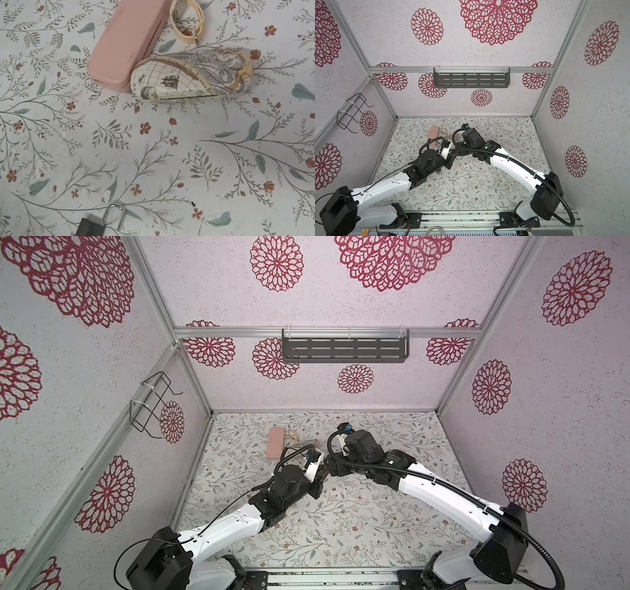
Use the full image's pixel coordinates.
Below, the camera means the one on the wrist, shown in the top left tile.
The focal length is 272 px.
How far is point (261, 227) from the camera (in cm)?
30.0
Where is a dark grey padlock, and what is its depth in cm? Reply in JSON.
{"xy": [89, 232], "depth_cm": 33.1}
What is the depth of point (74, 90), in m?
0.418
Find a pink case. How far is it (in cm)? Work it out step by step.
Pixel: (128, 41)
Edges: (109, 22), (153, 46)
Apparent size = √((153 − 109)² + (46 − 22)²) = 50 px
Actual size ≈ 7.4 cm
Depth = focal length × actual size ÷ apparent size = 272 × 7.4 ÷ 50 = 40.3 cm
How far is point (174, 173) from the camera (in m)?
0.342
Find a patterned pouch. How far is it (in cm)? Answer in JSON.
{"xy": [193, 75], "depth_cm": 33.4}
